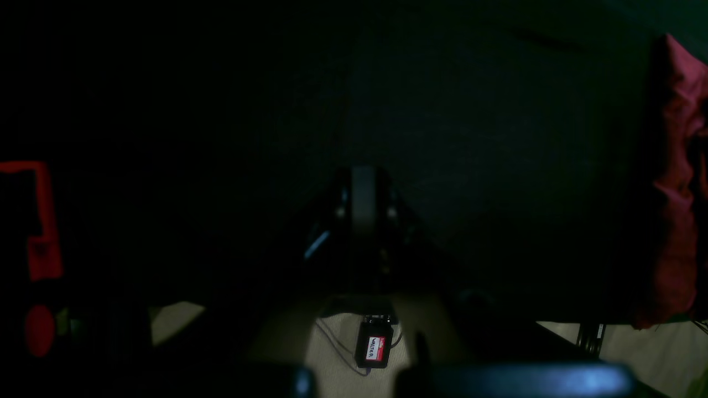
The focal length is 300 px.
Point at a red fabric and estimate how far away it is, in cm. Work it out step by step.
Pixel: (682, 186)
Edge pixels: (667, 320), (695, 59)
Apparent size = √((695 − 667)² + (320 − 59)²) = 262 px
True size ≈ 20.9 cm
Depth = focal length × true size / apparent size = 300 × 20.9 / 262 = 23.9 cm
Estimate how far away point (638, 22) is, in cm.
22.1
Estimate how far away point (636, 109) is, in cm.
22.7
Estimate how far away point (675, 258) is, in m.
0.239
